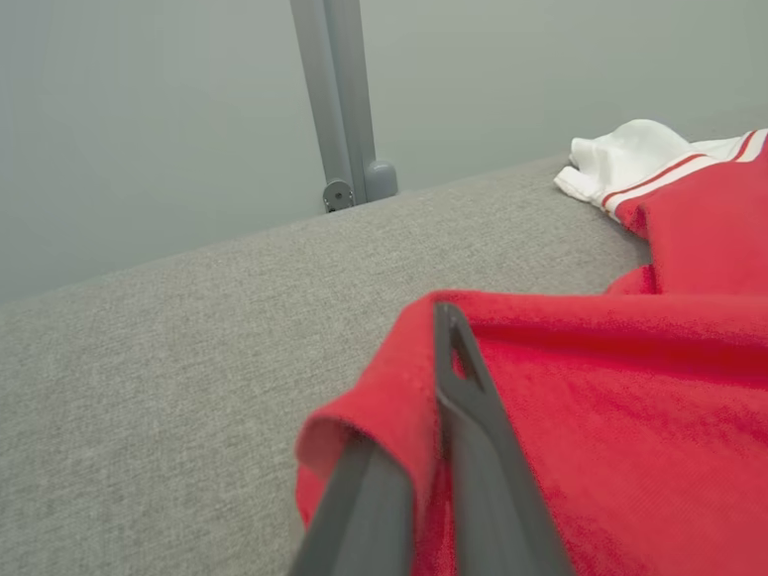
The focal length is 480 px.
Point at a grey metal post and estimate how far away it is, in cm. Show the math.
Position in the image: (339, 80)
Endpoints: (305, 81), (366, 71)
Size in pixels = sqrt((366 - 305)**2 + (81 - 71)**2) = 62 px
Actual size ~ 7.0 cm
Distance from the camera = focal length * actual size / size in pixels = 480 * 7.0 / 62 = 54.2 cm
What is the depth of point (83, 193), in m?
0.470
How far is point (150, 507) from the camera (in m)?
0.141
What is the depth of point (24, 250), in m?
0.471
